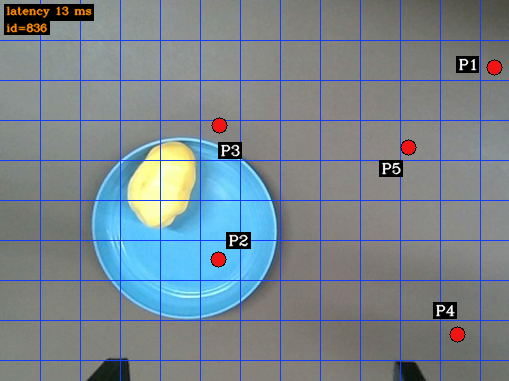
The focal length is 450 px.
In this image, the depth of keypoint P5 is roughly 48cm.
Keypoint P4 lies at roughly 49cm from the camera.
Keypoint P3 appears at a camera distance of 49cm.
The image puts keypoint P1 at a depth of 47cm.
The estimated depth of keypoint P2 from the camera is 50cm.
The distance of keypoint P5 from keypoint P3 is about 21cm.
